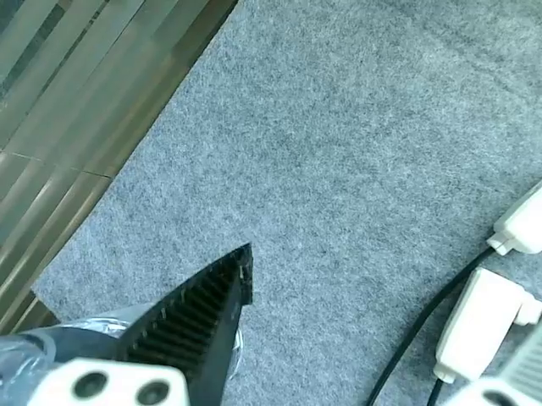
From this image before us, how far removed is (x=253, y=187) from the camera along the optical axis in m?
0.24

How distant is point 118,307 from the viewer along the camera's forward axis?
0.27 m

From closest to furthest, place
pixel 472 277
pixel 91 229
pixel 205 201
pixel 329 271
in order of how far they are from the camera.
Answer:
1. pixel 472 277
2. pixel 329 271
3. pixel 205 201
4. pixel 91 229

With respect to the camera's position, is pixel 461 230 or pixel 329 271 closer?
pixel 461 230

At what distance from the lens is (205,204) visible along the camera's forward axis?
257 millimetres

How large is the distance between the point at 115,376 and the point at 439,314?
17.6cm

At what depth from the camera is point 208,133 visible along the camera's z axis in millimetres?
260

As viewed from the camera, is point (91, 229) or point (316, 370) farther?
point (91, 229)

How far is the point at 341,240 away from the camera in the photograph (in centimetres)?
22.3

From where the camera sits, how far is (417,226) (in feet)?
0.69

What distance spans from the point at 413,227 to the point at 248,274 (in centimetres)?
12.4

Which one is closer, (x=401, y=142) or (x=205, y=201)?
(x=401, y=142)

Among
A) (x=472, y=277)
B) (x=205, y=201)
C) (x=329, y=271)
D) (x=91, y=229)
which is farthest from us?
(x=91, y=229)

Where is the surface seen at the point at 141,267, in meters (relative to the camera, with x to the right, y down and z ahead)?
(-0.091, 0.045, 0.270)

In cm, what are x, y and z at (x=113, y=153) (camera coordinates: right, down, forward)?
(-12.6, -4.0, 30.8)

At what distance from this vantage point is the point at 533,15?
19.8 cm

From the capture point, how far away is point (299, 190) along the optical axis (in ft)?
0.77

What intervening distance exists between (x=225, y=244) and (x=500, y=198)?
15.9cm

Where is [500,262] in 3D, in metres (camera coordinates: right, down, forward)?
(0.116, 0.030, 0.194)

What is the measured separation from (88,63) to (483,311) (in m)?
0.29

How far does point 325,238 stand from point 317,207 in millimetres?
19

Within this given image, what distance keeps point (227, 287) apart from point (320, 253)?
0.403 feet

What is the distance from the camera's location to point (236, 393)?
9.38 inches
